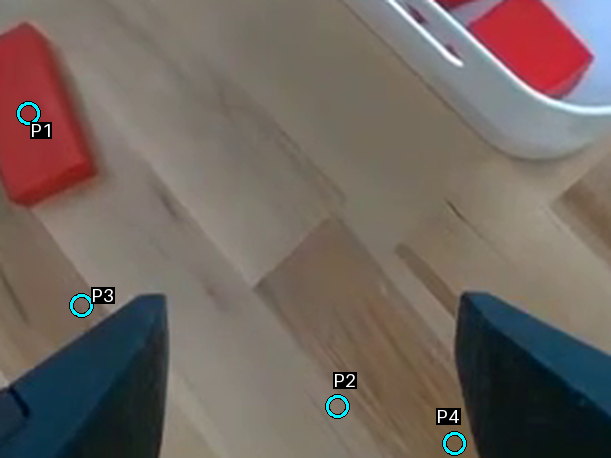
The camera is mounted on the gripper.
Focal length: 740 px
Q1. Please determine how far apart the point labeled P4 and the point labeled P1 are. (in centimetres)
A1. ~18.4 cm

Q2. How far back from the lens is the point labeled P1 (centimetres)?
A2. ~26.2 cm

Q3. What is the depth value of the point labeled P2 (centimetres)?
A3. ~24.7 cm

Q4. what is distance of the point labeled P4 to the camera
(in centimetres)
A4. ~24.1 cm

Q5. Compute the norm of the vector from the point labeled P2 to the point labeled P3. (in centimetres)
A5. ~9.7 cm

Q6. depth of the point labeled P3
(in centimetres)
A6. ~26.3 cm

